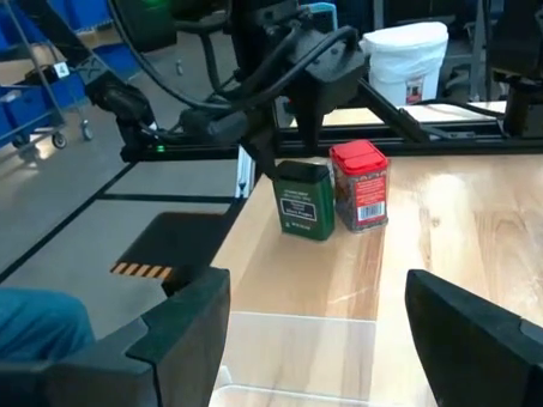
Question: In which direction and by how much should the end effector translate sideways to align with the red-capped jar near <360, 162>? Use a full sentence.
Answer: The left-right offset of the red-capped jar near <360, 162> with respect to the end effector is 6.9 centimeters to the right.

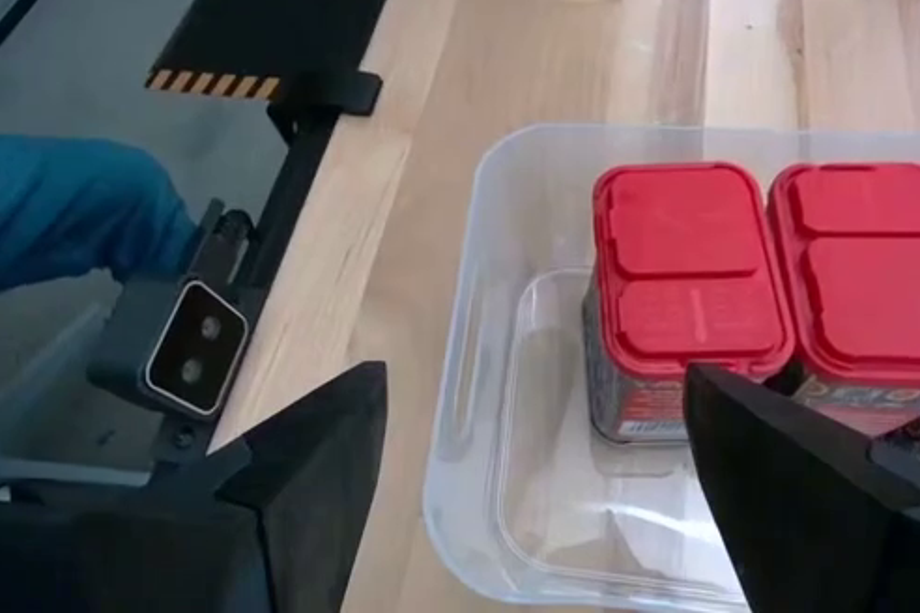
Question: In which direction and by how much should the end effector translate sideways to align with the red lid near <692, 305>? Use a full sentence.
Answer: The left-right offset of the red lid near <692, 305> with respect to the end effector is 4.4 centimeters to the right.

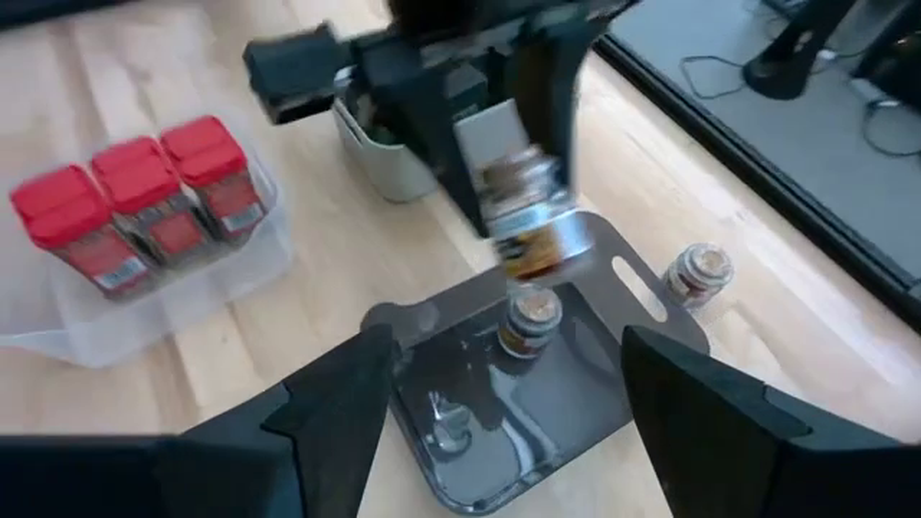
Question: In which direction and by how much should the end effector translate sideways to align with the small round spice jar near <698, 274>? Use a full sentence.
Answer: The left-right offset of the small round spice jar near <698, 274> with respect to the end effector is 16.9 centimeters to the right.

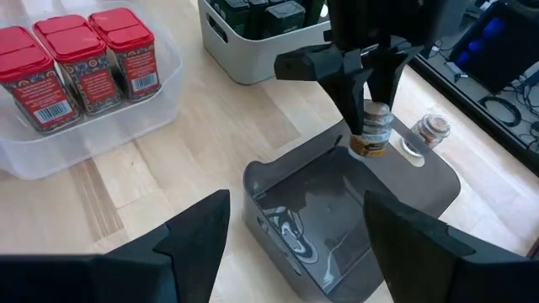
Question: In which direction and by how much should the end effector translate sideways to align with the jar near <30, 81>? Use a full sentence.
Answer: The left-right offset of the jar near <30, 81> with respect to the end effector is 23.0 centimeters to the left.

